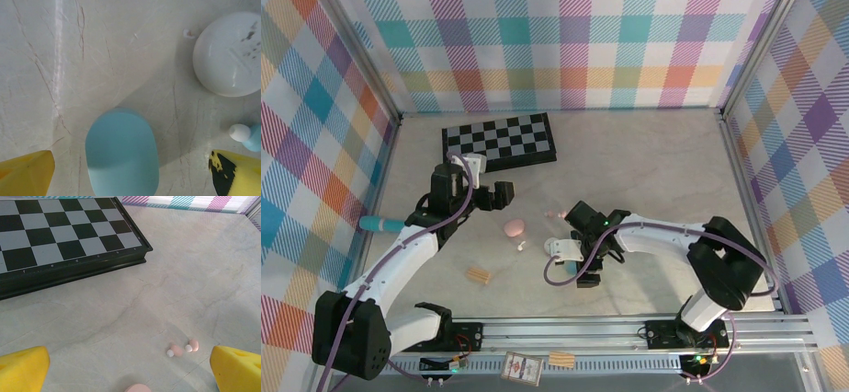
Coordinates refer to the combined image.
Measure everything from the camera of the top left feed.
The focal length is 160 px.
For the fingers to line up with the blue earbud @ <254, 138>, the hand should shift 8.0 centimetres right.
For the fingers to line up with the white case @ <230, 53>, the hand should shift 5.5 centimetres right.
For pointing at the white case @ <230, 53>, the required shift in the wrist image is up.
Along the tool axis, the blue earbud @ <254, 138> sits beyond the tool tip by 1.4 centimetres.
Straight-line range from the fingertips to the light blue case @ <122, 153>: 0.7 centimetres.
